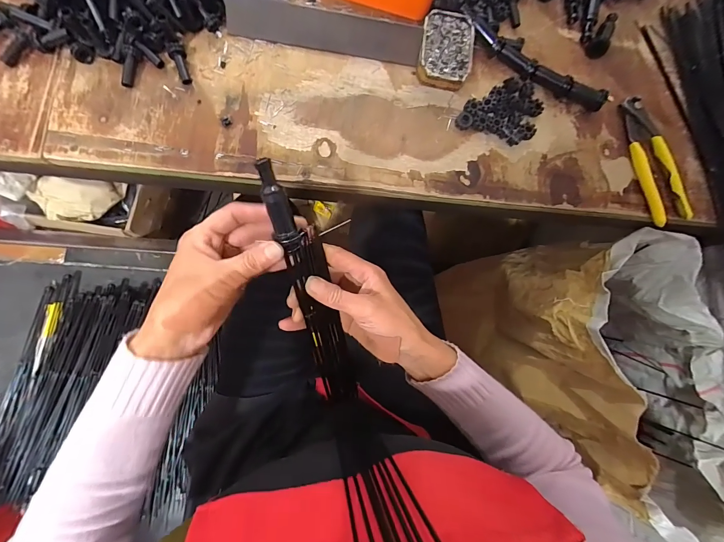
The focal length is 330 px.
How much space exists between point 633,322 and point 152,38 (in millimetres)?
834

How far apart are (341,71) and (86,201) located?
71.0 cm

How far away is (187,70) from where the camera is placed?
1.163ft

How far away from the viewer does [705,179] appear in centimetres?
41.9

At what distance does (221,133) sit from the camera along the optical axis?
357 mm

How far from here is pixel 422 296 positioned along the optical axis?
45.5 centimetres

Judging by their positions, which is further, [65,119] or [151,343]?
[65,119]

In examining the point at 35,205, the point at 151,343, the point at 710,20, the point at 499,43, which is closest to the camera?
the point at 151,343

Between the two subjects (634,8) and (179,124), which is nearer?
(179,124)

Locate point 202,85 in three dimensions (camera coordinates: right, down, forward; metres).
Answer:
(-0.173, -0.202, 0.360)

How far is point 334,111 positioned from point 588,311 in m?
0.404

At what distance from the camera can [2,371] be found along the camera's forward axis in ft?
2.969

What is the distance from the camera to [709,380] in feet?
1.428

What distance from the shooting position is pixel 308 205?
42.48 inches

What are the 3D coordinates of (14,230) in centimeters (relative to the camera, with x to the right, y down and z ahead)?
(-88.2, -10.3, 84.1)

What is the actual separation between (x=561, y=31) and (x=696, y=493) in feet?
2.215

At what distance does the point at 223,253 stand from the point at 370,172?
0.183m

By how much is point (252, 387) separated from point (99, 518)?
177 millimetres

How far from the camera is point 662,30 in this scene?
0.442 meters

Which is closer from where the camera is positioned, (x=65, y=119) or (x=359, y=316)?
(x=359, y=316)

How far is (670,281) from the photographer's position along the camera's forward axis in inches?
17.48

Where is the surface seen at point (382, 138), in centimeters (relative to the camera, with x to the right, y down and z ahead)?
(2.4, -15.3, 38.3)

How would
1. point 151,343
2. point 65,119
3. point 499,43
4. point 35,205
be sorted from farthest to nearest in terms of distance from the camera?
1. point 35,205
2. point 499,43
3. point 65,119
4. point 151,343
